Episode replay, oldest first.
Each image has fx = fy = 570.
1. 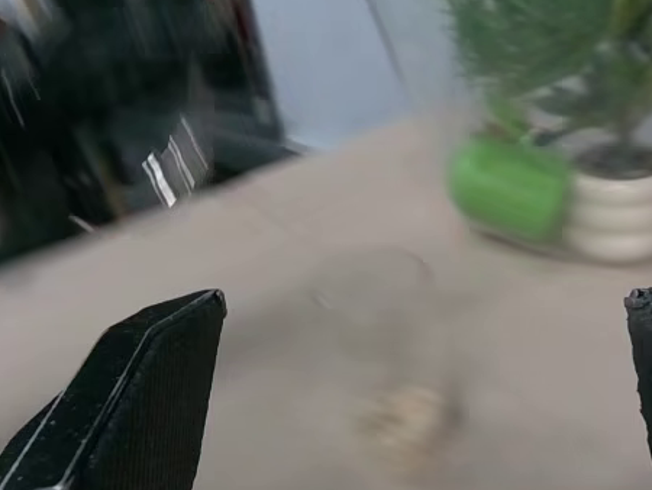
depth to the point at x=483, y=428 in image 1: 33 centimetres.
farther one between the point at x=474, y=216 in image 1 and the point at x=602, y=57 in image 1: The point at x=474, y=216 in image 1.
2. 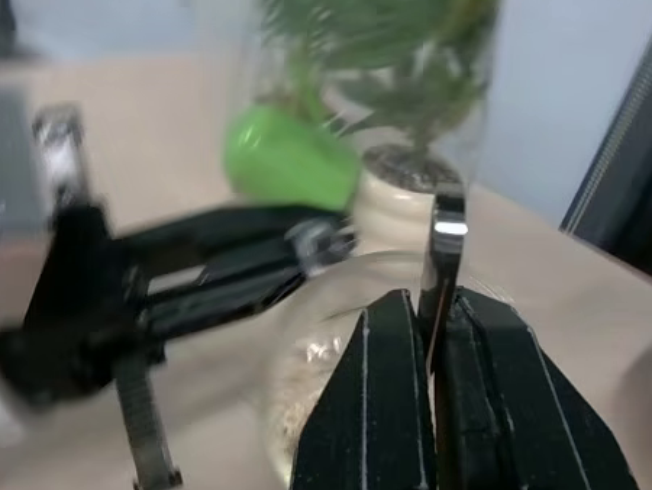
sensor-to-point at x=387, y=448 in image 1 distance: 34 centimetres.
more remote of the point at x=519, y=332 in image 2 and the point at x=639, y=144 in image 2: The point at x=639, y=144 in image 2.
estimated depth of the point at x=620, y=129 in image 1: 39 centimetres.
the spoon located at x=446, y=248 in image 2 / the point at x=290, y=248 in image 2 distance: 11 centimetres.
